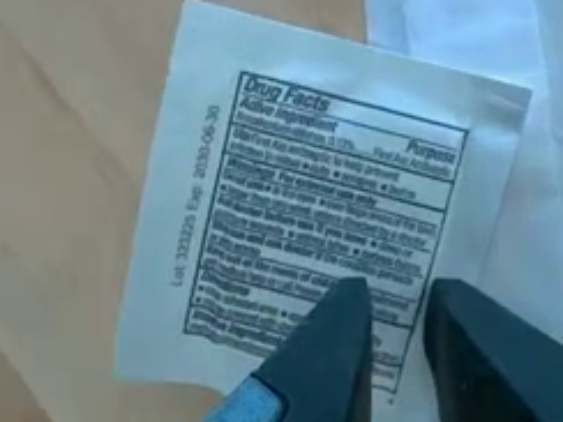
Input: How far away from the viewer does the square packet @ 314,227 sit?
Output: 109 millimeters
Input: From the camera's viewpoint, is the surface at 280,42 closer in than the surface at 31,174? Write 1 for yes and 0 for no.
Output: 1
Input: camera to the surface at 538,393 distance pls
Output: 71 millimeters
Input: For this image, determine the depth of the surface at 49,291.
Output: 131 millimeters
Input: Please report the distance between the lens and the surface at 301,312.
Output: 111 millimeters
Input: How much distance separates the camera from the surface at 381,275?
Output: 106 millimeters
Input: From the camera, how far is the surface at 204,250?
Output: 116 millimeters
